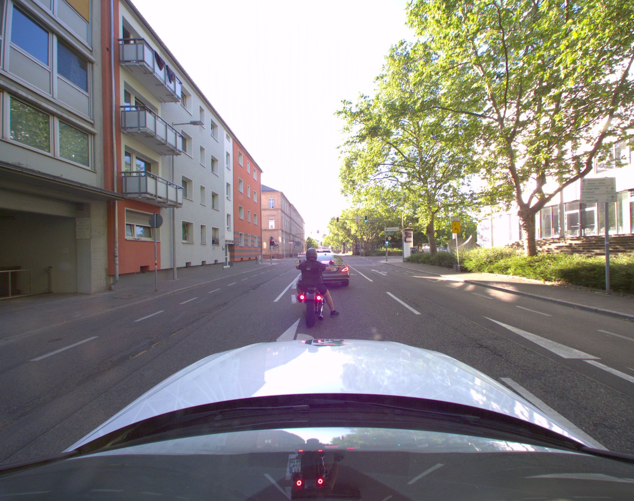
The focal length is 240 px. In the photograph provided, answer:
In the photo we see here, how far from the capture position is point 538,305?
6532 millimetres

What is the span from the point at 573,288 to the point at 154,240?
58.8ft

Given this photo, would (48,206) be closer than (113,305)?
No

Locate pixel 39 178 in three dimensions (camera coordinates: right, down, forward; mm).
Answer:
(-7768, -1904, 6537)

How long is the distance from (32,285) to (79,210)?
3.41 m

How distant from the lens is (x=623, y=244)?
12959 millimetres

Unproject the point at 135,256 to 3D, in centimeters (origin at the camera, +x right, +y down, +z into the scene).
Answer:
(-835, 33, 1066)

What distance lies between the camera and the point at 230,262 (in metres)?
22.3

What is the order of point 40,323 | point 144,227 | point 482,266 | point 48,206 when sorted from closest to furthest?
point 40,323
point 48,206
point 144,227
point 482,266

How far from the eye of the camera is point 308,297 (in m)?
4.67

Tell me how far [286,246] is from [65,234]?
4637cm

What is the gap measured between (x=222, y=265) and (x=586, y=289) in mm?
21047

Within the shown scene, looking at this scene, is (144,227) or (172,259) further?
(172,259)

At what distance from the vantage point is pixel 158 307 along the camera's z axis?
709 cm

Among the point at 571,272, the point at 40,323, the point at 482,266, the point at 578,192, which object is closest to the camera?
the point at 40,323

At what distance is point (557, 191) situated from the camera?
10314 mm

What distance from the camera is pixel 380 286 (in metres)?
9.82

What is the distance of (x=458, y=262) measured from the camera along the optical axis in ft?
51.4

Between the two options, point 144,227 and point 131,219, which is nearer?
point 131,219

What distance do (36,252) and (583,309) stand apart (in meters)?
18.0

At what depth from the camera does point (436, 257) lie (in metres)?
18.6

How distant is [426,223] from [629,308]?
61.0ft

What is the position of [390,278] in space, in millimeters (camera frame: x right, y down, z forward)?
(3704, 1549, 12833)
